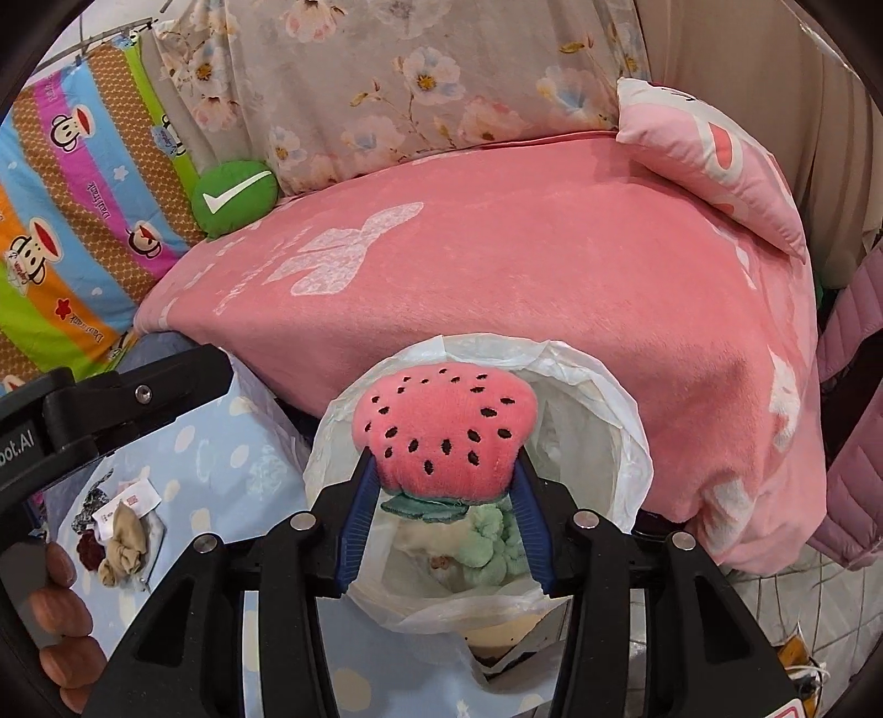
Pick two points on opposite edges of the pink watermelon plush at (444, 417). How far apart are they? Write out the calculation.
Real span ≈ 5.1 cm
Edge pixels: (429, 501), (455, 363)
Span in the image = √((455 - 429)² + (501 - 363)²) = 140 px
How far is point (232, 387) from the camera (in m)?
0.412
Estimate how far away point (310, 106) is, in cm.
74.3
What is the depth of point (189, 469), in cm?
31.9
